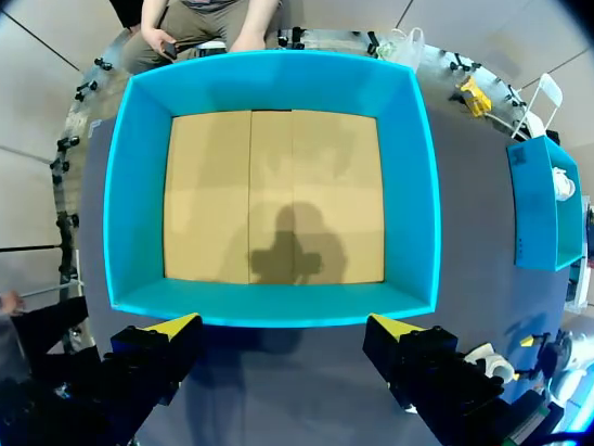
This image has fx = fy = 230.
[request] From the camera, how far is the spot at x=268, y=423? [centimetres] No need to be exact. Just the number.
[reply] 33
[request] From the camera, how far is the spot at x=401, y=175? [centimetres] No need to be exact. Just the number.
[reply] 29
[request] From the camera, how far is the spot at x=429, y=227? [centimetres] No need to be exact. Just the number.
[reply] 22
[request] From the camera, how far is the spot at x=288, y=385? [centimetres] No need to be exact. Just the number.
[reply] 33
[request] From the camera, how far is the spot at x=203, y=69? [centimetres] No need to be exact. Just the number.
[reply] 22
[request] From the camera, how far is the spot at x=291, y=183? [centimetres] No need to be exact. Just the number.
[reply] 34
